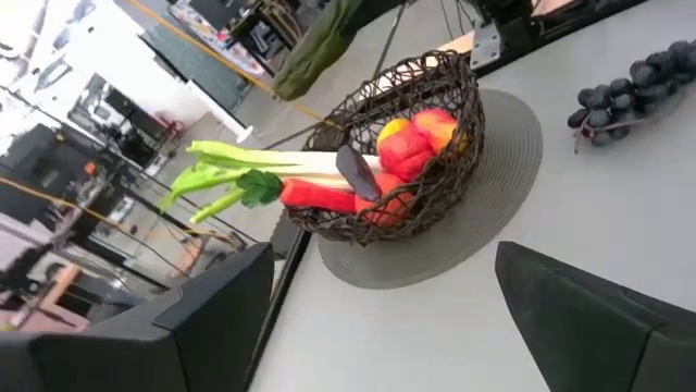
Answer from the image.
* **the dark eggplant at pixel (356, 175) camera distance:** 437 mm.
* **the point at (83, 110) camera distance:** 5100 mm.
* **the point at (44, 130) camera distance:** 2310 mm.
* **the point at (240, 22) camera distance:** 4497 mm.
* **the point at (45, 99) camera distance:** 4771 mm.
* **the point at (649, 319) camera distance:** 60 mm.
